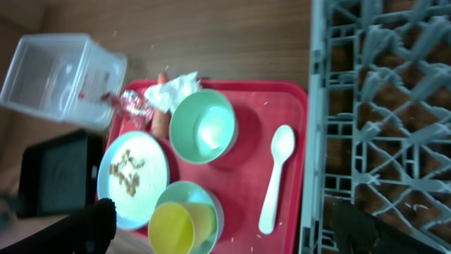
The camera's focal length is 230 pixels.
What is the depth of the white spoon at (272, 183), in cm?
33.3
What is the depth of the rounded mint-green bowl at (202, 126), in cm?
38.4
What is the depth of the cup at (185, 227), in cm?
31.7
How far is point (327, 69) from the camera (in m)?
0.312
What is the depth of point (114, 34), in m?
0.590
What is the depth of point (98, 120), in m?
0.509
